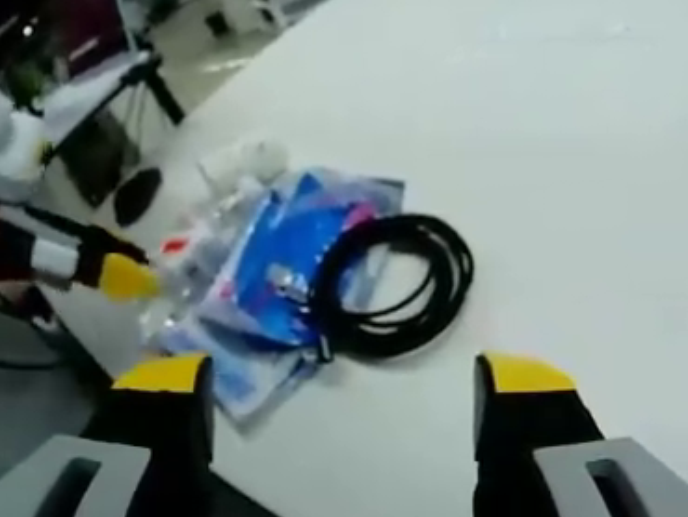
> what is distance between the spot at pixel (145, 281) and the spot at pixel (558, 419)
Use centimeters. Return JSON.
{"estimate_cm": 25.9}
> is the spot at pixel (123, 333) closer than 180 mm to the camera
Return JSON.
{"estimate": false}
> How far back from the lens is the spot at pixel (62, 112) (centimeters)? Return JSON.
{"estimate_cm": 53.0}
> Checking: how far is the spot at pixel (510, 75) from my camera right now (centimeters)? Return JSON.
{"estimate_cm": 38.7}
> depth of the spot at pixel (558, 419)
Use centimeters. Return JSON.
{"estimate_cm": 7.7}
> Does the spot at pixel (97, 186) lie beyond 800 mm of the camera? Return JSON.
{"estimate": true}
